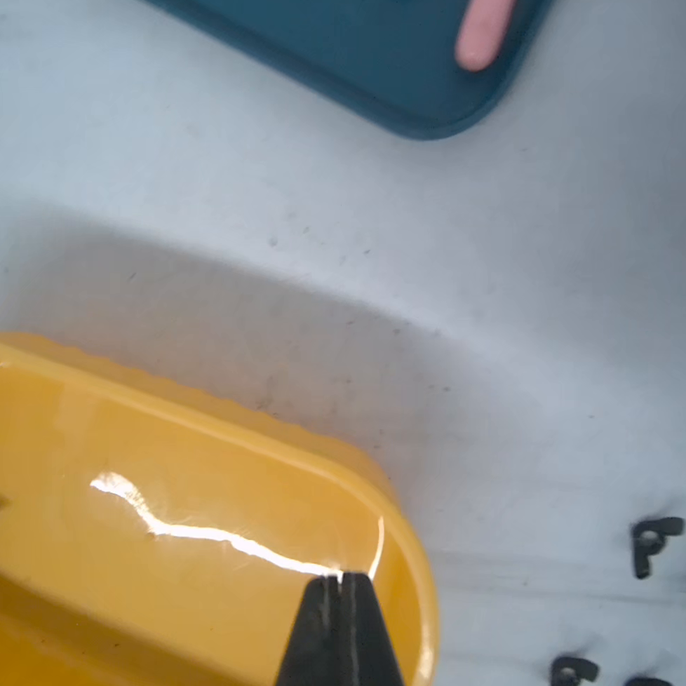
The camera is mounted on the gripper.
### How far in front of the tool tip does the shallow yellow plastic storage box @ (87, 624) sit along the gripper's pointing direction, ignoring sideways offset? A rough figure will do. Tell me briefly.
Around 82 mm to go.

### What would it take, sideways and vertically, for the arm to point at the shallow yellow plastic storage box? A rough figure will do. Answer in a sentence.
Shift 125 mm to the left and 130 mm down.

